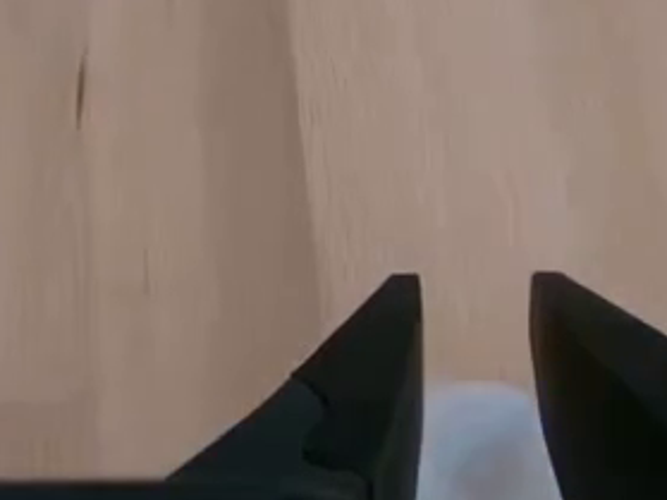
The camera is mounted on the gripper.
Query: Give me the range from the camera to the white cap seen at x=484, y=482.
Result: 5.9 inches.
Query: Give me the range from the camera to the point at x=39, y=422.
Result: 12.3 inches.
Query: Give me the range from the camera to the point at x=209, y=151.
Result: 12.8 inches.
Query: Give me the range from the camera to the point at x=665, y=80.
Result: 7.0 inches.
